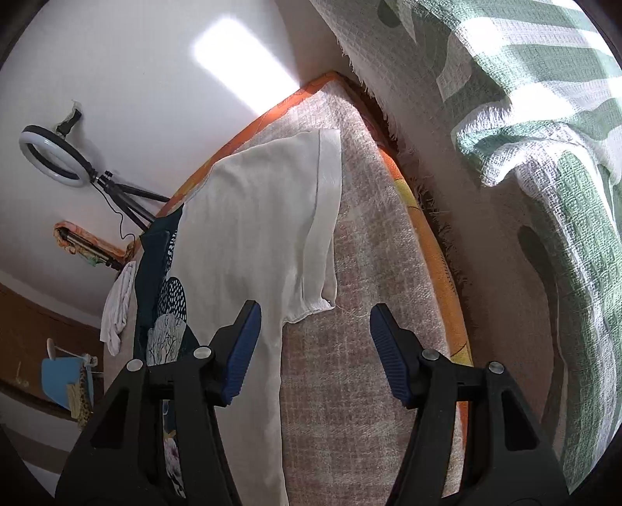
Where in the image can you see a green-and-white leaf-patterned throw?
(544, 116)

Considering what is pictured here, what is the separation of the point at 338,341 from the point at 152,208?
0.654m

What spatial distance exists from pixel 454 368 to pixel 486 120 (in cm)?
12.1

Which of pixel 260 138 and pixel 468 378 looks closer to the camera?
pixel 468 378

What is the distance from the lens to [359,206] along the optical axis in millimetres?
186

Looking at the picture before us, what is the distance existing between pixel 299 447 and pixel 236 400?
0.251 feet

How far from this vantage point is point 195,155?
1.522 ft

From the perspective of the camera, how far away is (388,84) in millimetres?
194

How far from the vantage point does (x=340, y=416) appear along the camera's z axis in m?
0.127

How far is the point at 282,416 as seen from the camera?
0.149m

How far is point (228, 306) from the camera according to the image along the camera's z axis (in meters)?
0.230

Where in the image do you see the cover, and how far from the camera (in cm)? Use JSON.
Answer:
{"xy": [369, 292], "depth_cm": 15.4}

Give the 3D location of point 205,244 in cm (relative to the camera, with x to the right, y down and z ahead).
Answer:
(-14.4, -0.1, 30.5)

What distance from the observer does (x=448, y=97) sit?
12.8 centimetres

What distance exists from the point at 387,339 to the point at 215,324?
0.199 metres

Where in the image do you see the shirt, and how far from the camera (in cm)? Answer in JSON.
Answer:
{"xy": [253, 233], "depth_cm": 25.3}

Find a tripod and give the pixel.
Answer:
[54, 159]

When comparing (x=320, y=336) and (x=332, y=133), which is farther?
(x=332, y=133)

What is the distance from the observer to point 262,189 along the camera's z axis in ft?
0.904

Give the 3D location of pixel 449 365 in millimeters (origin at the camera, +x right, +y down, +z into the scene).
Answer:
(47, 41, 65)

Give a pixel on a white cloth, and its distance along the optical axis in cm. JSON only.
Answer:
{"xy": [116, 307], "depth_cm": 44.4}

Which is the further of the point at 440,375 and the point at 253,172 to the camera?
the point at 253,172
